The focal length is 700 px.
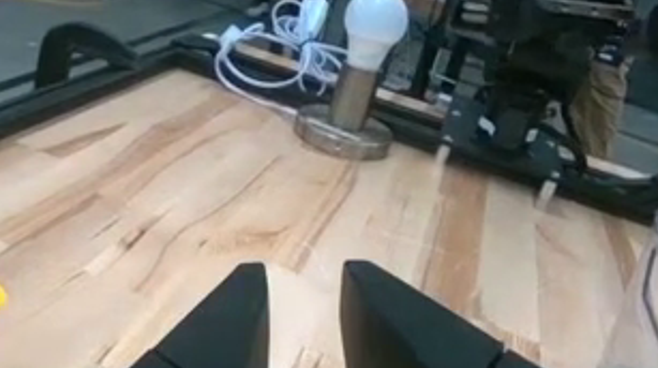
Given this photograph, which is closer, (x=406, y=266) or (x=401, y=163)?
(x=406, y=266)

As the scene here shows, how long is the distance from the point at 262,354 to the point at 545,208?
0.646m

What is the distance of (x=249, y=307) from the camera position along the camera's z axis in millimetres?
86

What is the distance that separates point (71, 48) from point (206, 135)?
18.0cm

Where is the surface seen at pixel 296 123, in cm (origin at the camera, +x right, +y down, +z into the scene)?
(-3.4, -6.2, 69.8)

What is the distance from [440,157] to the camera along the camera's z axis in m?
0.735

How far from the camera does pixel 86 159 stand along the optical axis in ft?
1.692

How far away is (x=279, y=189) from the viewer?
0.565 metres

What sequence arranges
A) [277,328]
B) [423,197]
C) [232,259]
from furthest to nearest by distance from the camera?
[423,197], [232,259], [277,328]

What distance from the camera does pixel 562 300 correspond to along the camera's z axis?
52.6 cm

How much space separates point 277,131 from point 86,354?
386 millimetres

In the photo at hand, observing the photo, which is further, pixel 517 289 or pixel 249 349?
pixel 517 289

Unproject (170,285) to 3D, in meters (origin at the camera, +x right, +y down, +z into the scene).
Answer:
(-0.094, 0.060, 0.401)

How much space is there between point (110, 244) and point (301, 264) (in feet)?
0.414

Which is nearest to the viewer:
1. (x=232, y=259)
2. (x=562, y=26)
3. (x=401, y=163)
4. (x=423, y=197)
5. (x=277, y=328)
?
(x=277, y=328)

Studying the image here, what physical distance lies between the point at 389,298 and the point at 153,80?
67.8cm

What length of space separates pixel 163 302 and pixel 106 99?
315 millimetres

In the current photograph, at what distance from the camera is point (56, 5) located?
415.1 cm

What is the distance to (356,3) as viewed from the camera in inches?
25.86

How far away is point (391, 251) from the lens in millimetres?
520

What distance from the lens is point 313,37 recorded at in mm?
797

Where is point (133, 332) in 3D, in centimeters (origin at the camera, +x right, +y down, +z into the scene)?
(-10.2, 7.8, 35.4)

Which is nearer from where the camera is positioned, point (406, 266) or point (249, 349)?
point (249, 349)
